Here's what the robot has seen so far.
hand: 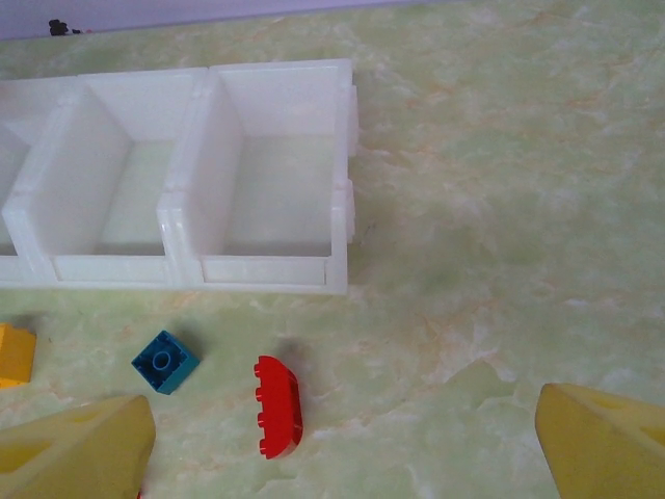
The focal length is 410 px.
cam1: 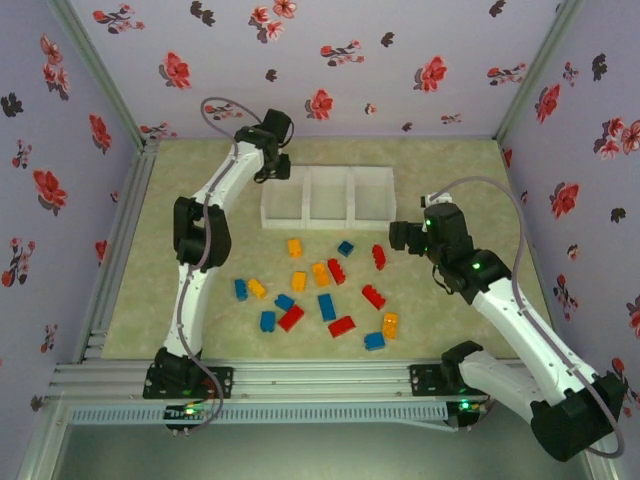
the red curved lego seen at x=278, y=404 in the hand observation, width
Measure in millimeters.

25 mm

